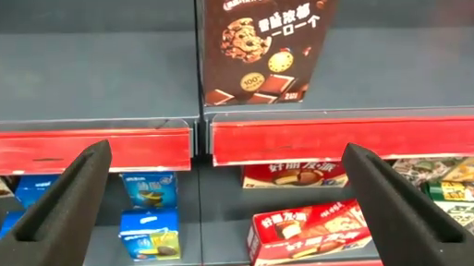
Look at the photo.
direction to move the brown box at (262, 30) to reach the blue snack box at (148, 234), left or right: left
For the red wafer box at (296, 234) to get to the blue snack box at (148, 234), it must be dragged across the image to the left.
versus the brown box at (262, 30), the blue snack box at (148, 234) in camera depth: farther
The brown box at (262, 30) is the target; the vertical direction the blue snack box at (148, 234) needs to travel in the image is up.
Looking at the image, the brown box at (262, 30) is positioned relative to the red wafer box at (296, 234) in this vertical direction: up.
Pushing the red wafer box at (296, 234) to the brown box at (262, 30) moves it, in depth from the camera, closer
